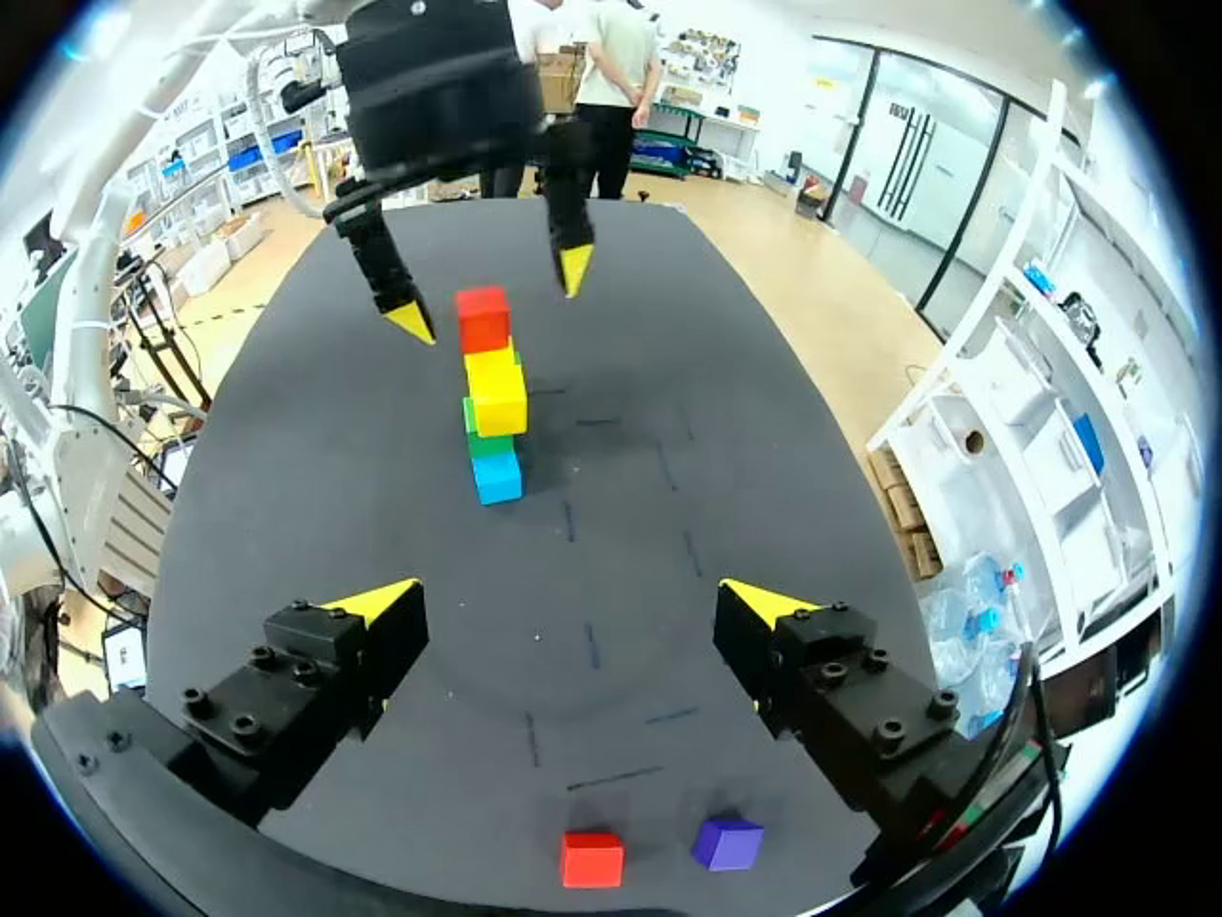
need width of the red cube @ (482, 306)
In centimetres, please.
2.9 centimetres.
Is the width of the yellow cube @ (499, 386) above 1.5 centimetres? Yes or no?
Yes.
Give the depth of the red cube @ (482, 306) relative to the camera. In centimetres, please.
22.9 centimetres.
